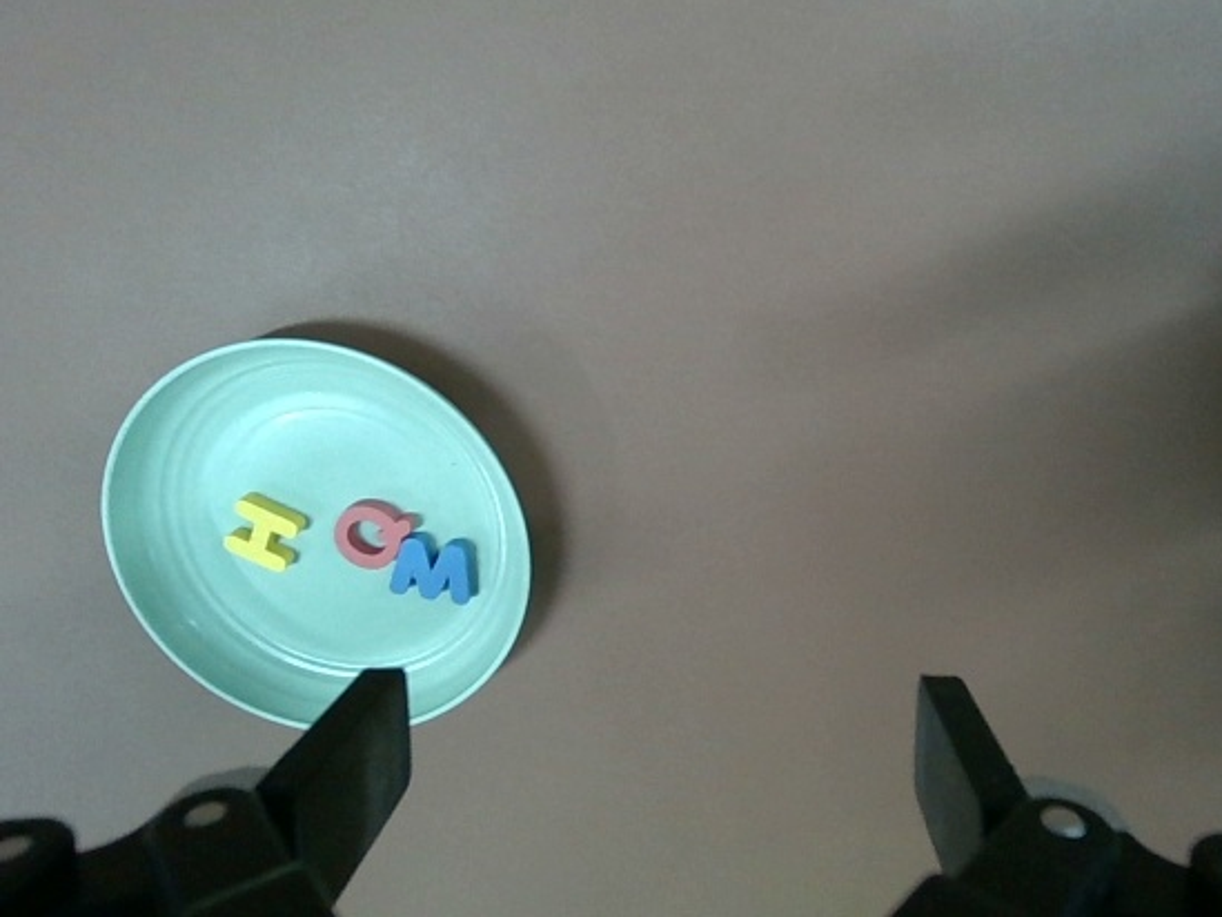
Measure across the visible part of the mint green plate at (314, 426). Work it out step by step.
True span ≈ 19.6 cm
Edge pixels: (105, 531), (524, 531)
Span in the image = 524 - 105 = 419 px
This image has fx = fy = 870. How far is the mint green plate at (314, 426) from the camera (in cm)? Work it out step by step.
Distance from the camera = focal length × true span / span in the image = 870 × 19.6 / 419 = 40.7 cm
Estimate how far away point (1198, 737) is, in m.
0.430
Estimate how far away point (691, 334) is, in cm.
38.2
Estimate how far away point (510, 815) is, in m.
0.462
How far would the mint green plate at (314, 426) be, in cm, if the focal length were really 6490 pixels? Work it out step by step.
Distance from the camera = focal length × true span / span in the image = 6490 × 19.6 / 419 = 303.6 cm
